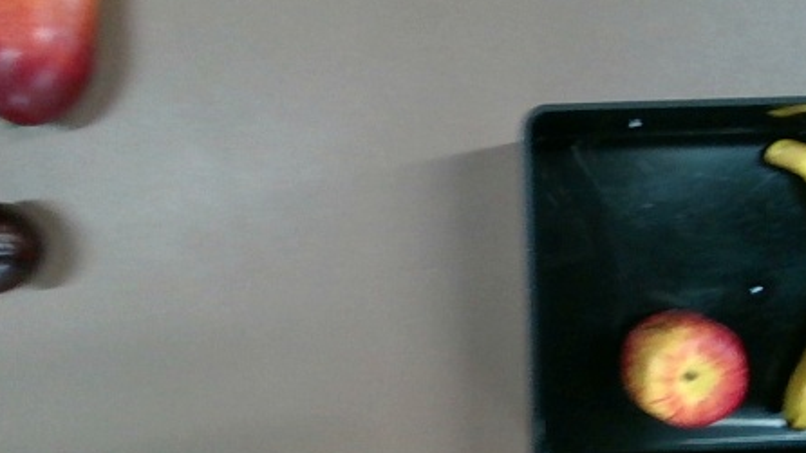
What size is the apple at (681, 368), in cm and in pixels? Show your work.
Physical size ≈ 7.4 cm
Opposite edges: (622, 368), (747, 368)
Size in the image = 747 - 622 = 125 px
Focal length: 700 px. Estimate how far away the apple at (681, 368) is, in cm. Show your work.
Depth = focal length * physical size / size in the image = 700 * 7.4 / 125 = 41.4 cm
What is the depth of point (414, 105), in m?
0.46
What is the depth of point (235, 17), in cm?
45.6
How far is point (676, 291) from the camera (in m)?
0.48
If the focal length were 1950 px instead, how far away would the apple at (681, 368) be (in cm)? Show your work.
Depth = focal length * physical size / size in the image = 1950 * 7.4 / 125 = 115.4 cm
